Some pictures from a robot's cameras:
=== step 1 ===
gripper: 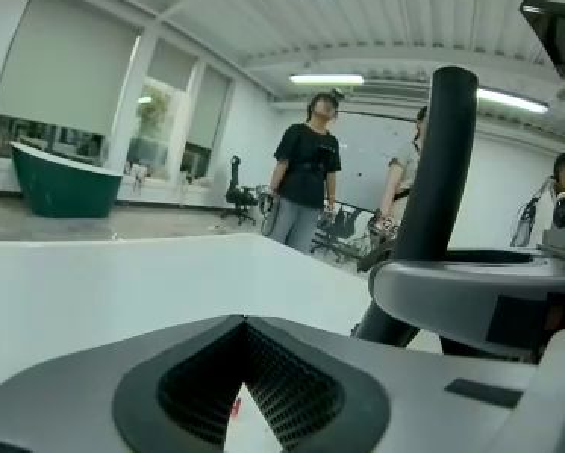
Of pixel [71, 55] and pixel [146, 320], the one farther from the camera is pixel [71, 55].
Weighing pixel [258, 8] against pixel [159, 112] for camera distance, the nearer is pixel [258, 8].
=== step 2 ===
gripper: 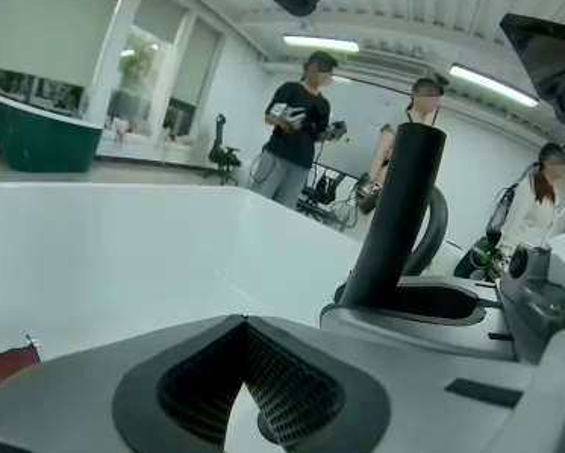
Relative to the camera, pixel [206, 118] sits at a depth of 11.9 ft.
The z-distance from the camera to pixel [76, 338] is 1.6 ft.
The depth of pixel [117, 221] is 1.8 ft.
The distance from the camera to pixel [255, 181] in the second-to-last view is 15.8 ft.
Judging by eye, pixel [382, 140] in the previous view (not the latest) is 6.3 ft from the camera.
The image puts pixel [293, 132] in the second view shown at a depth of 4.5 ft.
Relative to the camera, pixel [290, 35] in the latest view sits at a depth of 8.9 ft.
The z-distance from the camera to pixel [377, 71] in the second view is 10.0 ft.
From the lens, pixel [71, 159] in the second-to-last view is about 6.8 ft away.
